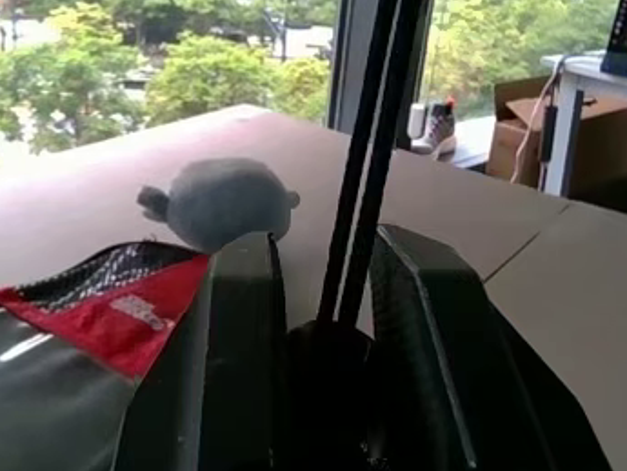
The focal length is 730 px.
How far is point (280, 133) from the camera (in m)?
0.738
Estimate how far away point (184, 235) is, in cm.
44.4
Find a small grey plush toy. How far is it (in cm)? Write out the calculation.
Location: (218, 200)
Endpoints: (150, 219), (287, 188)
Apparent size = sqrt((287 - 150)^2 + (219 - 188)^2) = 140 px
True size ≈ 8.8 cm
Distance = focal length * true size / apparent size = 730 * 8.8 / 140 = 45.9 cm
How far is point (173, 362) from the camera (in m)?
0.071
